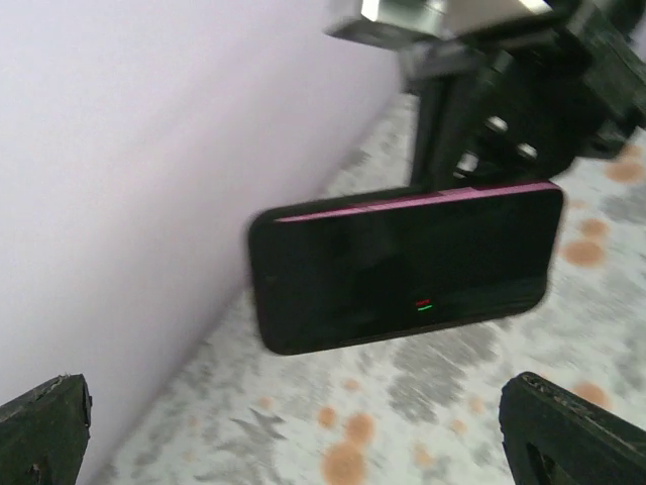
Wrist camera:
What lateral offset do the fingertips have to make up to be aligned with the phone (cm)? Right 4.2 cm.
how much further forward from the jaw tips to the phone
I need it in cm. 10.4 cm.
